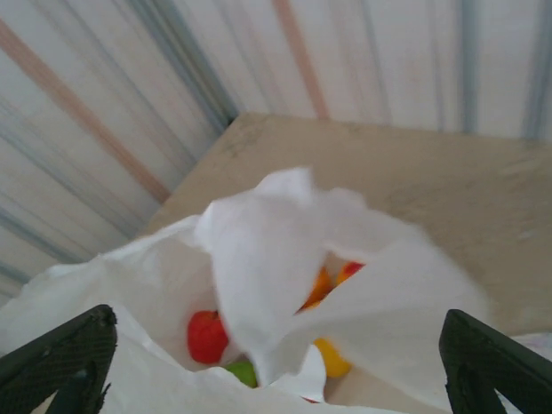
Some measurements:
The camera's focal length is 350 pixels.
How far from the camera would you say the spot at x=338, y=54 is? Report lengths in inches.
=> 22.0
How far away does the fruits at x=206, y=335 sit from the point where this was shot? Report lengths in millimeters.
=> 420
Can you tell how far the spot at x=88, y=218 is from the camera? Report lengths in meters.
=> 0.710
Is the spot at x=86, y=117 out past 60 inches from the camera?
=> No
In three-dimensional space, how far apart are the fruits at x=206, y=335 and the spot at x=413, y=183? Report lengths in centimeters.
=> 36.0
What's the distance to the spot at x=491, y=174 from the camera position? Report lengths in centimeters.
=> 47.7
